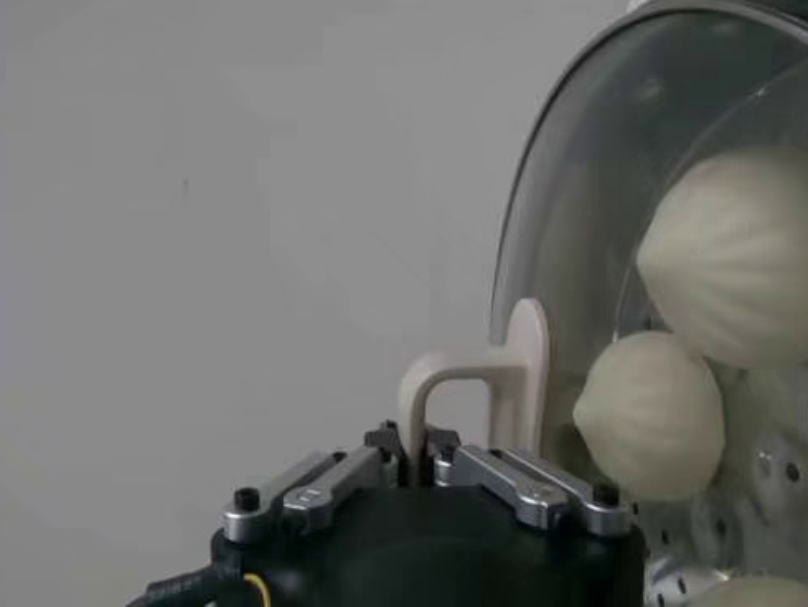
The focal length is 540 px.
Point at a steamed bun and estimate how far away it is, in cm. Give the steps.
Position in the image: (756, 256)
Edges: (756, 149), (756, 367)
Size in the image = 367 - 149 = 218 px
True size ≈ 7.3 cm
Distance = focal length · true size / size in the image = 540 · 7.3 / 218 = 18.1 cm
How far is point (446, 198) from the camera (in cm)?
46.5
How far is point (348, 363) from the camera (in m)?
0.478
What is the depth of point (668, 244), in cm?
19.1
